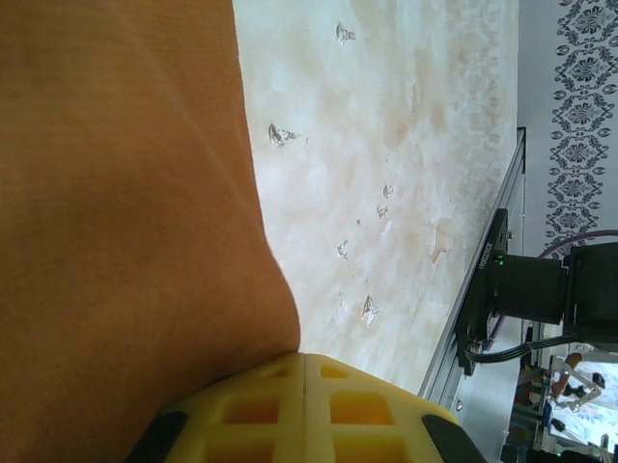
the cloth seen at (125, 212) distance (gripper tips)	0.057 m
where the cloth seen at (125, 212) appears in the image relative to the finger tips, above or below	above
